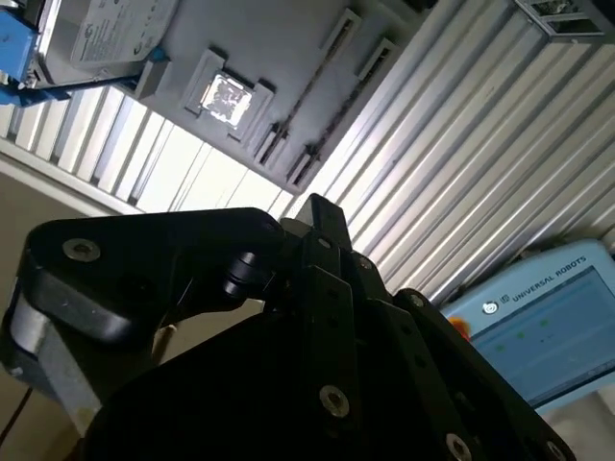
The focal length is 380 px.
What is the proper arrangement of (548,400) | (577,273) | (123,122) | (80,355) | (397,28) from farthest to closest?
(548,400)
(577,273)
(123,122)
(397,28)
(80,355)

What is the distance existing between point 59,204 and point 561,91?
1.640 ft

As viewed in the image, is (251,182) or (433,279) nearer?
(251,182)

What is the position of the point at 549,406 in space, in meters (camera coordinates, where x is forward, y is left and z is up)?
(0.472, -0.305, -0.222)

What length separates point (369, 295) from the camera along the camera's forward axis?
0.351 ft

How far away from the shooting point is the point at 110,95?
0.34 m

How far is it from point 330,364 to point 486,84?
1.122 feet

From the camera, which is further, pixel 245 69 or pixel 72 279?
pixel 245 69

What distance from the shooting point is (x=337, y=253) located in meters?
0.12

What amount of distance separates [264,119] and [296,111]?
1.14 inches

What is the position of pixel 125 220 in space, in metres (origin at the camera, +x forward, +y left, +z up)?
(0.087, 0.042, 0.002)

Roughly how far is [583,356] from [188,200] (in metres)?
0.48

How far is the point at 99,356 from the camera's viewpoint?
6.6cm

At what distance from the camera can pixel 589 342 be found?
1.414ft

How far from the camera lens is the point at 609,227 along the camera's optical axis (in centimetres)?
40.1

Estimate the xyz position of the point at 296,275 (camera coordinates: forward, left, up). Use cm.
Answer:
(10.1, 0.3, -1.2)

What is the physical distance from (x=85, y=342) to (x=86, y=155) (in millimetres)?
353

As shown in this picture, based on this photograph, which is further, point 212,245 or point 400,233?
point 400,233

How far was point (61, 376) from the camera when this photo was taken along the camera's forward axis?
0.07m

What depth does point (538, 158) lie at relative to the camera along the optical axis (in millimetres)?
365

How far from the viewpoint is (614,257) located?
0.41 m

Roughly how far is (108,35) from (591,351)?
1.838 feet

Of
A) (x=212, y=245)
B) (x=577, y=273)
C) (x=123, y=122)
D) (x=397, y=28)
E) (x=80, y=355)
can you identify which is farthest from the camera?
(x=577, y=273)
